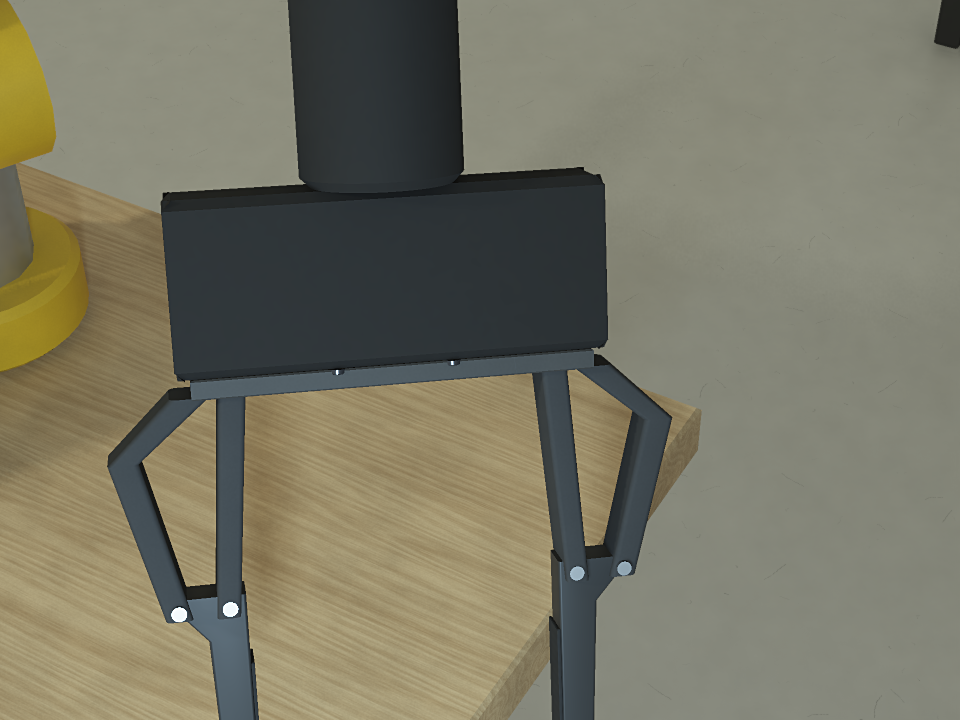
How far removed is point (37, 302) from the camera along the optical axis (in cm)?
80.2

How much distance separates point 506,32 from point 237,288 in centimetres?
230.1

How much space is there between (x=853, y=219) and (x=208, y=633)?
1923mm

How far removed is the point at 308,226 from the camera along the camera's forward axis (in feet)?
1.554

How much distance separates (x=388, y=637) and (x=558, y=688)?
16.8 cm

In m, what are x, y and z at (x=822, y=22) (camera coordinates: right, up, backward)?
(0.557, 0.549, -2.729)

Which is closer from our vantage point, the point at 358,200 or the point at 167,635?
the point at 358,200

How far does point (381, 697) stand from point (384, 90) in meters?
0.289

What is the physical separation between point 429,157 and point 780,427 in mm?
1571

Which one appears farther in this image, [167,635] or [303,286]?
[167,635]

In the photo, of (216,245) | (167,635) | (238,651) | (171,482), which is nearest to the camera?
(216,245)

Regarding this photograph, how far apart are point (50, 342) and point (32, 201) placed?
0.452ft

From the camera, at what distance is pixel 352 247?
0.477m

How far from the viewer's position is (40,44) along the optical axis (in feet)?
8.861

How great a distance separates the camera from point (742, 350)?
209.7 centimetres

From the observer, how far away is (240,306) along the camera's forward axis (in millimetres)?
475

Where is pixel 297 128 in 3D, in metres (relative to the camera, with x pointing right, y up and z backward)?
(-0.052, 0.066, -0.476)

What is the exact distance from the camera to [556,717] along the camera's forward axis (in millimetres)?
534

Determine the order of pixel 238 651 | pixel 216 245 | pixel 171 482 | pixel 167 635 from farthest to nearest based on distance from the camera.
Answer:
pixel 171 482 > pixel 167 635 > pixel 238 651 > pixel 216 245

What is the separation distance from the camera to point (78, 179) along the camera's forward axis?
94.63 inches

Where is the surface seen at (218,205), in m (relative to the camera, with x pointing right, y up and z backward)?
(-0.073, 0.043, -0.469)

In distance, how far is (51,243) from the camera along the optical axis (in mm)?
834
